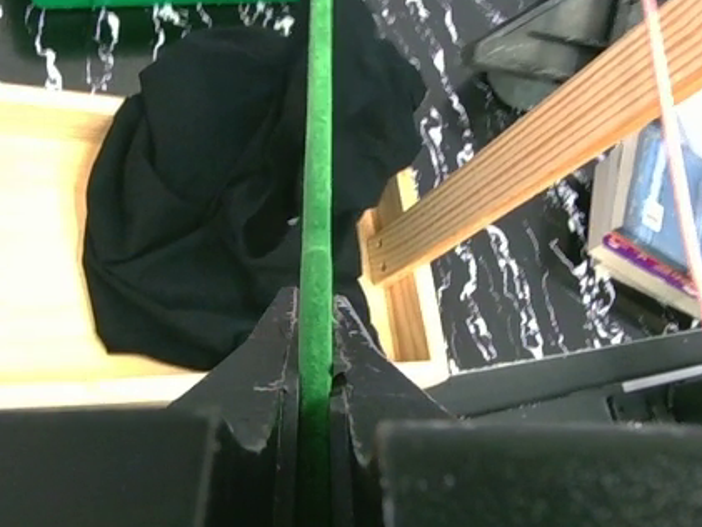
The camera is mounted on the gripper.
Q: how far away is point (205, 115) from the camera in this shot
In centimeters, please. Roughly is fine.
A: 50
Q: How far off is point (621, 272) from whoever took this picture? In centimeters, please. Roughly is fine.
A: 74
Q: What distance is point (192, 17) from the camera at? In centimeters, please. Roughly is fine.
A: 62
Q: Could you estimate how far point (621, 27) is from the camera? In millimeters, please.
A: 398
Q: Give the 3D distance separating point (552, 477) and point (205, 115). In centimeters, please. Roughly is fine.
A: 50
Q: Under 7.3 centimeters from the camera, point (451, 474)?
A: Yes.
